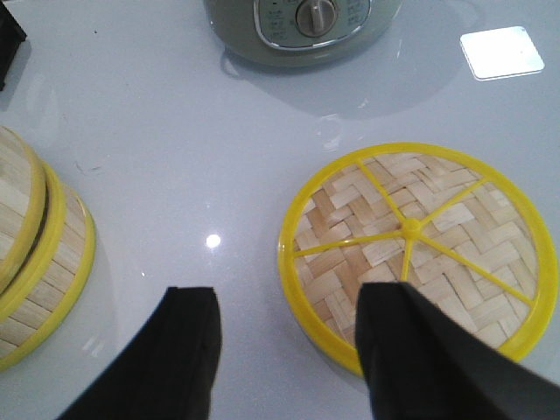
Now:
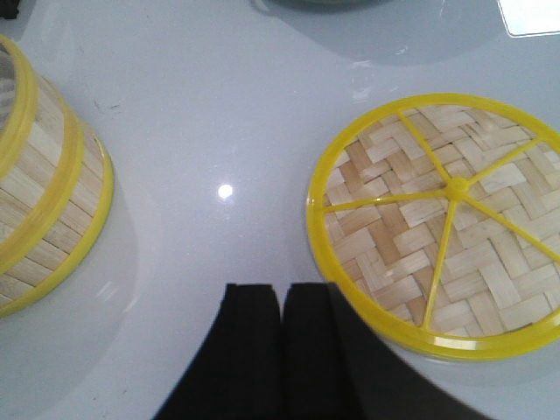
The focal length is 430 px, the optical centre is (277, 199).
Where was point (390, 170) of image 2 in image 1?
[352, 214]
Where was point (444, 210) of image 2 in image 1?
[402, 249]
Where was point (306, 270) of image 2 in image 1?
[281, 313]
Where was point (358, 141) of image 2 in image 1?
[322, 189]
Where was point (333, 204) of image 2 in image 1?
[302, 249]
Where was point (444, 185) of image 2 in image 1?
[400, 225]
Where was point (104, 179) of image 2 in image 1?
[86, 238]
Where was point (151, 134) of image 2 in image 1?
[131, 192]
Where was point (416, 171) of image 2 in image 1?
[374, 214]
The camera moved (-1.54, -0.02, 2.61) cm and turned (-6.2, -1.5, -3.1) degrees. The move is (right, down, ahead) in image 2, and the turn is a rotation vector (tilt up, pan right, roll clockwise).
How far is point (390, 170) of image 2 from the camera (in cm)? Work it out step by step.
Match in image 1: (352, 214)
Lens distortion: small
With the camera's turn undone = (352, 214) rotated by (6.2, 1.5, 3.1) degrees = (364, 172)
Parallax in x = 364 - 390 = -26 px
Pixels from centre = 364 - 277 = 87 px
Depth = (focal length * move right - pixels from centre * move ahead) / parallax = (430 * (-1.54) - 87 * 2.61) / (-26) = (-662.2 - 227.07) / (-26) = -889.27 / (-26) = 34.2 cm
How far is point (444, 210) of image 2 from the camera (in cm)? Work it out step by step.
Match in image 1: (402, 249)
Lens distortion: small
With the camera's turn undone = (402, 249) rotated by (6.2, 1.5, 3.1) degrees = (412, 209)
Parallax in x = 412 - 444 = -32 px
Pixels from centre = 412 - 277 = 135 px
Depth = (focal length * move right - pixels from centre * move ahead) / parallax = (430 * (-1.54) - 135 * 2.61) / (-32) = (-662.2 - 352.35) / (-32) = -1014.55 / (-32) = 31.7 cm
